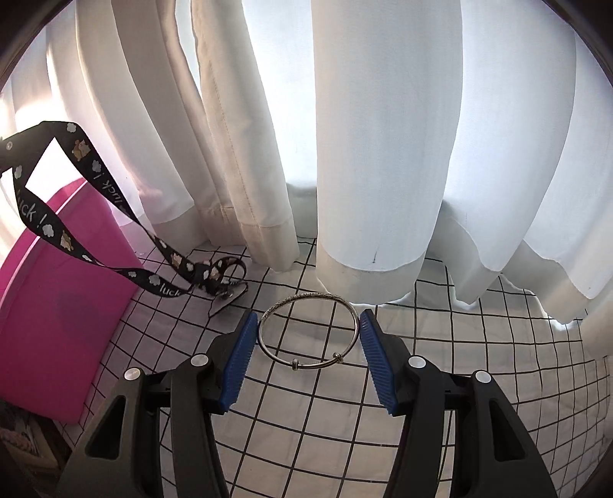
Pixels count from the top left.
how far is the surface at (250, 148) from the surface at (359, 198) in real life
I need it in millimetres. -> 106 mm.
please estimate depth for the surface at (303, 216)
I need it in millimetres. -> 315 mm.
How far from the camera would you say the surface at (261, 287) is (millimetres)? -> 289 mm.
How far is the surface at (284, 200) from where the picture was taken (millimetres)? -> 237 mm.
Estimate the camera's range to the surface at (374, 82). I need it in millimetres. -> 97 mm.
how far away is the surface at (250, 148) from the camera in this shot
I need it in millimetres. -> 186 mm.
